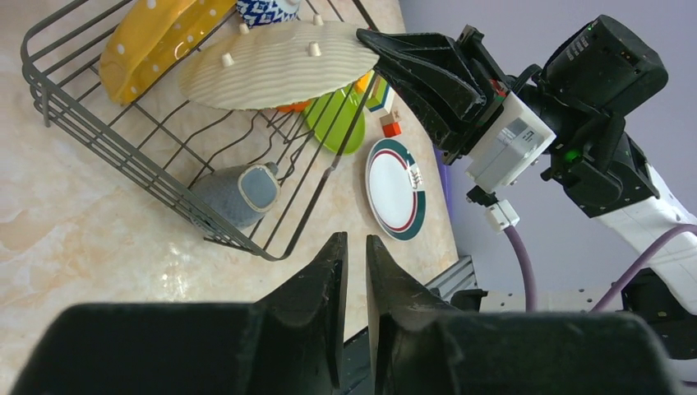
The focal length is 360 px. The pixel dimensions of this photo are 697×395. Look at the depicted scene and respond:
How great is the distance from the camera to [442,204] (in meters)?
0.868

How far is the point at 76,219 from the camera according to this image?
0.312 meters

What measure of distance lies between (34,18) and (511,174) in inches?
16.64

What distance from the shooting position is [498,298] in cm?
59.5

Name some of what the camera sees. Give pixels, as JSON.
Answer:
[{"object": "rack", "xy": [107, 139]}]

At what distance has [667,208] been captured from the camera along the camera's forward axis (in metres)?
0.328

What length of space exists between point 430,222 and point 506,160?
1.941 ft

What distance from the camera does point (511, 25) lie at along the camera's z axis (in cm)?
79.3

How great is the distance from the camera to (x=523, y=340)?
0.103 ft

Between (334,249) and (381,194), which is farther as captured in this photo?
(381,194)

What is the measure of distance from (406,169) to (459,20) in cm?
42.0

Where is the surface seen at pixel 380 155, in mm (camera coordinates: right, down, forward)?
(51, -82, 685)

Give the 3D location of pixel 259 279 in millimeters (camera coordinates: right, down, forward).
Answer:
(-119, 102, 444)

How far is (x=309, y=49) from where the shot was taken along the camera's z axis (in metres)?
0.274

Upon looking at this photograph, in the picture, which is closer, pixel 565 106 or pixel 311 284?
pixel 311 284

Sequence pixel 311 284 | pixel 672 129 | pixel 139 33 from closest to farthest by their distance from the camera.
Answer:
1. pixel 311 284
2. pixel 139 33
3. pixel 672 129

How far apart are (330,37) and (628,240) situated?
0.355 meters

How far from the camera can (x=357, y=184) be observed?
62.8cm
